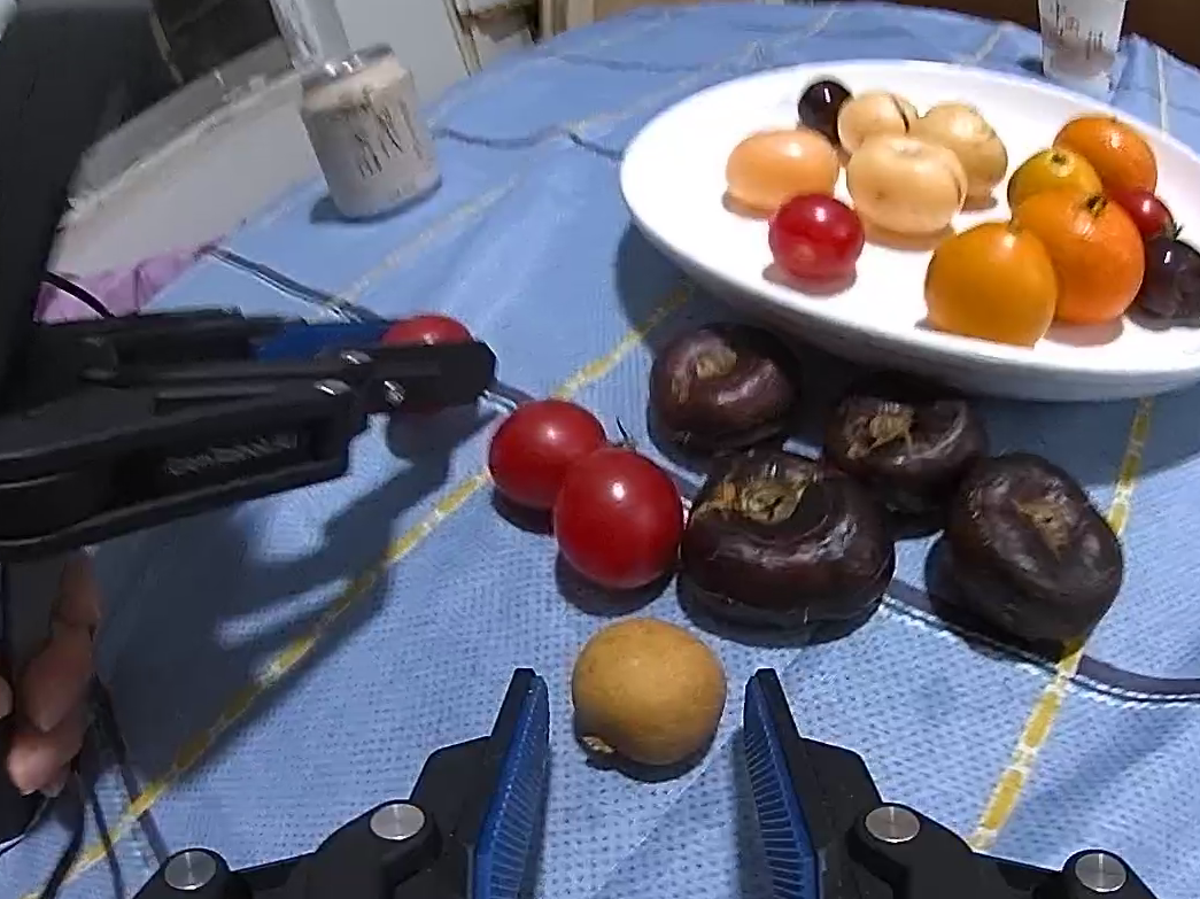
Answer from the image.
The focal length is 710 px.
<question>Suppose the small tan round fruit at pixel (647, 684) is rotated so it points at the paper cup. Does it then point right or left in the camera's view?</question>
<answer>Right</answer>
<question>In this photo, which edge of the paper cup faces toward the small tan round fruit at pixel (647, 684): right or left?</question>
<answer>Left</answer>
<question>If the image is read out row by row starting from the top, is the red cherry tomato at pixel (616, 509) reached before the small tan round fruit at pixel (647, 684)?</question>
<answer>Yes</answer>
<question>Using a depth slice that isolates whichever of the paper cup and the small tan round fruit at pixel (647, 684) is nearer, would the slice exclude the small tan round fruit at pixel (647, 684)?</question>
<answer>No</answer>
